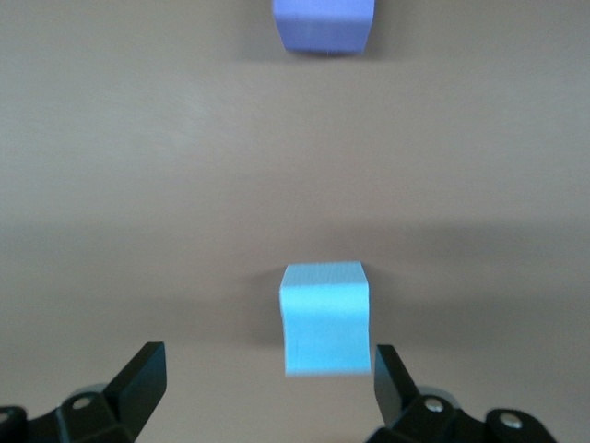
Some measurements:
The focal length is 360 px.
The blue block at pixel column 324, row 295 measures 0.05m across.
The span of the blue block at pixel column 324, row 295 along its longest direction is 0.08m.
